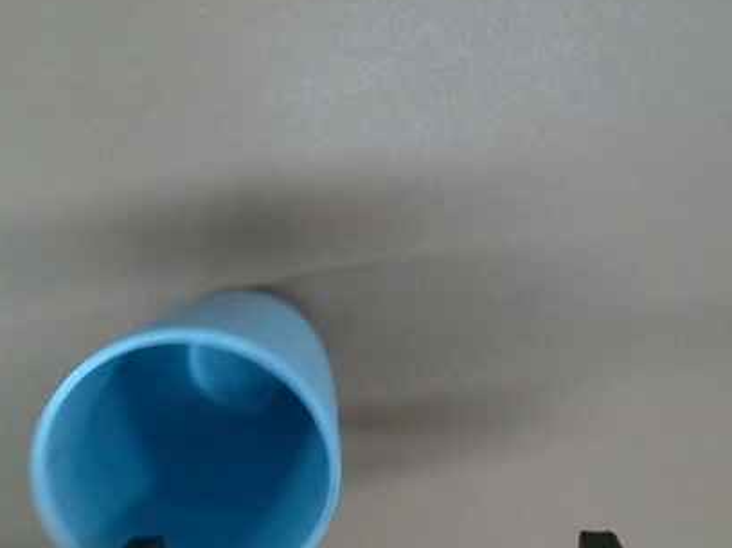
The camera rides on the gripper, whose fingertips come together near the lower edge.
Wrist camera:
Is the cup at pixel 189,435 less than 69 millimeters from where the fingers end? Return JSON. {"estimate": false}
